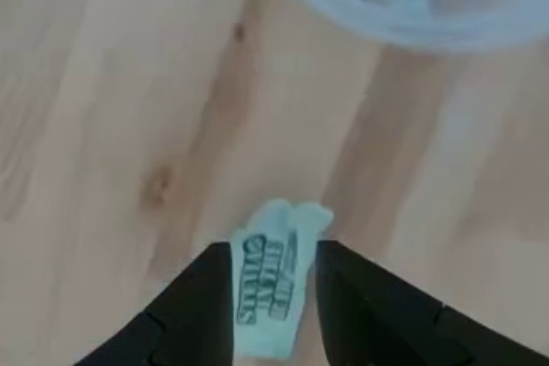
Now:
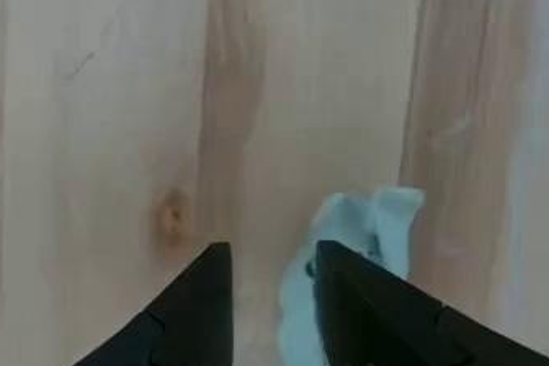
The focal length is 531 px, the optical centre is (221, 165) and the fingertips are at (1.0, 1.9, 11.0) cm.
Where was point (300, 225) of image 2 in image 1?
[244, 213]
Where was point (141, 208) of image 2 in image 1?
[138, 173]
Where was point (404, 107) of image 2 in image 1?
[338, 150]
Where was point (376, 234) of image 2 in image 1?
[295, 233]
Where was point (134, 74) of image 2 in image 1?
[162, 79]
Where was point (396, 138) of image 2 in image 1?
[326, 171]
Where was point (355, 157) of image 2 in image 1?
[295, 174]
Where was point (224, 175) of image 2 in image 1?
[204, 166]
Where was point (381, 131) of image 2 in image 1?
[318, 163]
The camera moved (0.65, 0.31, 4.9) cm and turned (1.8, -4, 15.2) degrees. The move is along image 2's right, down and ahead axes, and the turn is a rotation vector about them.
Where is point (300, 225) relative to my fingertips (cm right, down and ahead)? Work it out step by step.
Same point in image 1: (244, 213)
Lens distortion: small
Without the rotation = (244, 213) rotated by (-1.8, 4, -15.2) degrees = (295, 217)
Shift in y = 217 - 225 = -8 px, too small to triangulate
Estimated depth ~ 12.5 cm
Right of the camera = (x - centre x) * depth / focal length = (300 - 221) * 12.5 / 531 = 1.9 cm
Down from the camera = (y - centre y) * depth / focal length = (225 - 165) * 12.5 / 531 = 1.4 cm
Offset = (right, down, depth) - fingertips = (1.9, 1.4, 12.5) - (1.0, 1.9, 11.0) = (0.9, -0.5, 1.5) cm
Between the fingers? no
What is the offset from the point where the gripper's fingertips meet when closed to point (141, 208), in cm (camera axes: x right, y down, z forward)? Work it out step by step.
Same point in image 1: (138, 173)
Lens distortion: small
Without the rotation = (138, 173) rotated by (-1.8, 4, -15.2) degrees = (182, 206)
Shift in x = 182 - 141 = 41 px
Pixels from centre = 182 - 221 = -39 px
Depth = (focal length * move right - pixels from centre * move ahead) / shift = (531 * 0.65 - (-39) * 4.9) / 41 = (345.15 - (-191.1)) / 41 = 536.25 / 41 = 13.1 cm
Right of the camera = (x - centre x) * depth / focal length = (141 - 221) * 13.1 / 531 = -2.0 cm
Down from the camera = (y - centre y) * depth / focal length = (208 - 165) * 13.1 / 531 = 1.1 cm
Offset = (right, down, depth) - fingertips = (-2.0, 1.1, 13.1) - (1.0, 1.9, 11.0) = (-3.0, -0.8, 2.1) cm
Between the fingers? no
